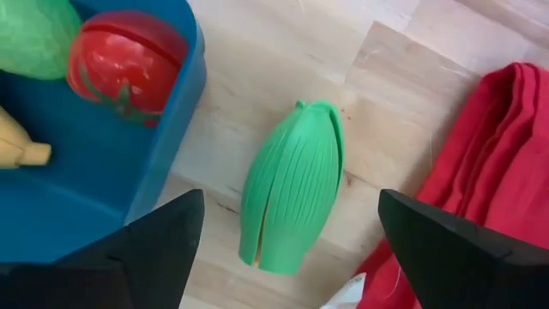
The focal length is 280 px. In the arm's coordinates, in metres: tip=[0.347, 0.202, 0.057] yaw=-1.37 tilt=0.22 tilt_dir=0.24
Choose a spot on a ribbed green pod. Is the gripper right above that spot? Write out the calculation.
Ribbed green pod: at (292, 197)
Spot straight below the gripper: (293, 178)
Gap right in the picture: about -0.001 m
Gap up in the picture: about -0.011 m
Picture right, in the arm's axes = (cos(yaw), sin(yaw)) = (cos(-1.37), sin(-1.37)) = (0.199, -0.980)
Picture up, in the arm's axes = (-sin(yaw), cos(yaw)) = (0.980, 0.199)
Move = gap right * picture right + gap up * picture up = -0.001 * (0.199, -0.980) + (-0.011) * (0.980, 0.199) = (-0.011, -0.001) m
Goal = tip + move = (0.347, 0.202) + (-0.011, -0.001) = (0.336, 0.201) m
Length of the move = sqrt((-0.011)^2 + (-0.001)^2) = 0.011 m
Lined up (within 0.02 m)? 0.011 < 0.02, so yes
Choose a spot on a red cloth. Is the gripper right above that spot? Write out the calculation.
Red cloth: at (480, 163)
Spot straight below the gripper: (293, 178)
Gap right in the picture: about 0.120 m
Gap up in the picture: about 0.002 m
Picture right, in the arm's axes = (cos(yaw), sin(yaw)) = (cos(-1.37), sin(-1.37)) = (0.199, -0.980)
Picture up, in the arm's axes = (-sin(yaw), cos(yaw)) = (0.980, 0.199)
Move = gap right * picture right + gap up * picture up = 0.120 * (0.199, -0.980) + 0.002 * (0.980, 0.199) = (0.026, -0.117) m
Goal = tip + move = (0.347, 0.202) + (0.026, -0.117) = (0.373, 0.085) m
Length of the move = sqrt(0.026^2 + (-0.117)^2) = 0.120 m
Lined up (within 0.02 m)? 0.120 >= 0.02, so no
